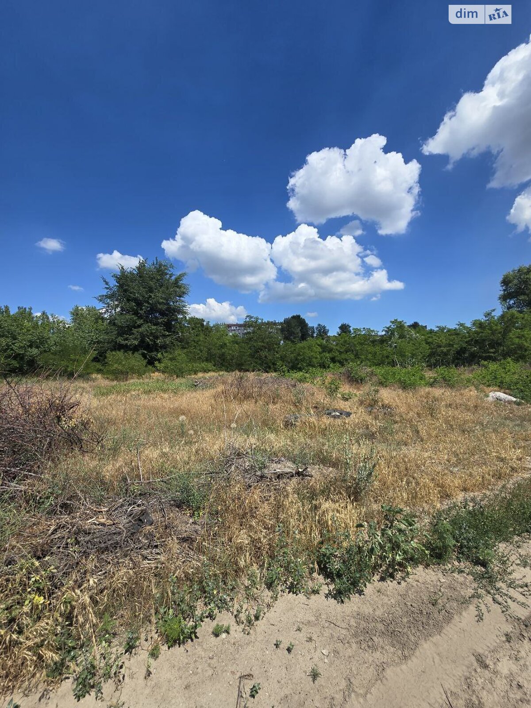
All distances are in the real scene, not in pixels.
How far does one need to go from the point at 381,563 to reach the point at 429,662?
0.79m

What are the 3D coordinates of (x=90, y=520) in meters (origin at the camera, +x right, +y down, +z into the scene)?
(-1.59, 1.52, 2.64)

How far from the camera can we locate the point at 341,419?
726cm

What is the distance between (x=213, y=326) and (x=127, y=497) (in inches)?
1138

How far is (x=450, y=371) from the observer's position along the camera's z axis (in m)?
13.3

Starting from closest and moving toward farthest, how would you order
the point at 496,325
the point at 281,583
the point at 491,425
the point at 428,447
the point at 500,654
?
the point at 500,654
the point at 281,583
the point at 428,447
the point at 491,425
the point at 496,325

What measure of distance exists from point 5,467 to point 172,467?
1.80 metres

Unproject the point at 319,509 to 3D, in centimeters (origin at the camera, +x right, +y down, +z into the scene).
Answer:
(60, 174, 324)

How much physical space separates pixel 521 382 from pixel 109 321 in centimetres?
2723

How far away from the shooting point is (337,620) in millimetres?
2154

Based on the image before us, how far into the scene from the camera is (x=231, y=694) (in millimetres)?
1714

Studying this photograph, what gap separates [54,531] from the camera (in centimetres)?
251

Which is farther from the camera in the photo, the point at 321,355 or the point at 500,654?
the point at 321,355

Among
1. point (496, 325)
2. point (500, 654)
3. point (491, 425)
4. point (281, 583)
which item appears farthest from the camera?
point (496, 325)

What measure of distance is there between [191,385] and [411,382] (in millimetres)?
9712

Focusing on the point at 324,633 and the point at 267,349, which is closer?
the point at 324,633

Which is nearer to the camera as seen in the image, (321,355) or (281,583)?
(281,583)

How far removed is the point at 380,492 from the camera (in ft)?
12.4

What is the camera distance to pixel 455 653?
1.90 meters

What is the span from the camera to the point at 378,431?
21.7 ft

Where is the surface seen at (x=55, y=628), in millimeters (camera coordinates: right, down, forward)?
(-1380, 1801, 1903)

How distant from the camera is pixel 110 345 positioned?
2362 cm

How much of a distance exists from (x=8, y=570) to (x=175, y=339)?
24214 millimetres
